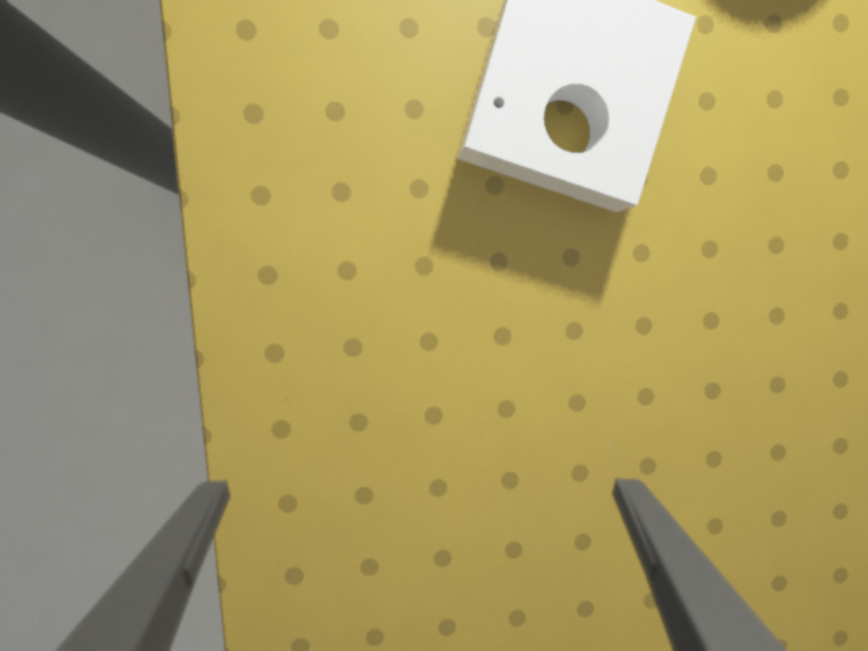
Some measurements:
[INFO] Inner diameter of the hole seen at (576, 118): 1.4 inches
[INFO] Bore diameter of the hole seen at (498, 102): 0.2 inches
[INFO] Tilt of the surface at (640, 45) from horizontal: 0 deg
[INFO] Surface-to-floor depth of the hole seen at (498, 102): 0.4 inches
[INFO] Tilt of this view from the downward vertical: 8 deg
